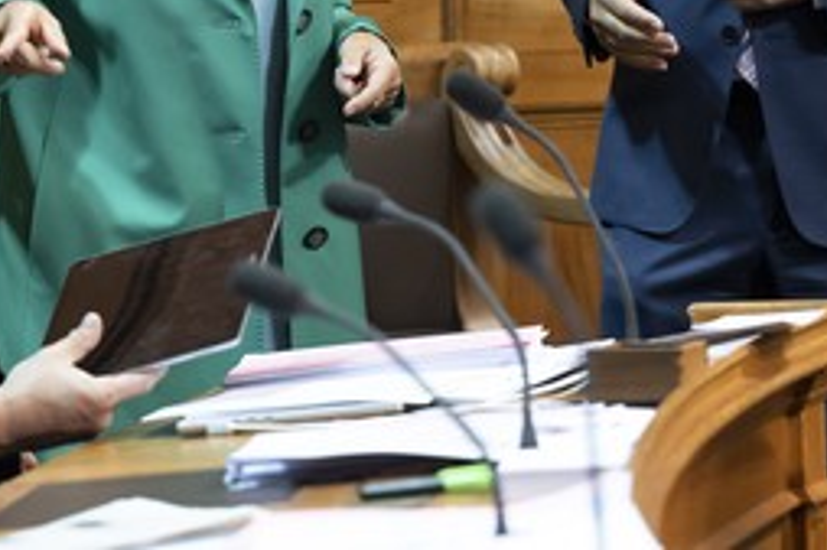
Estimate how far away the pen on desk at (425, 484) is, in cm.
442.2
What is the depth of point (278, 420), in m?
5.035
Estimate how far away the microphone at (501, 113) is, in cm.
490.2
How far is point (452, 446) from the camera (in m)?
4.687
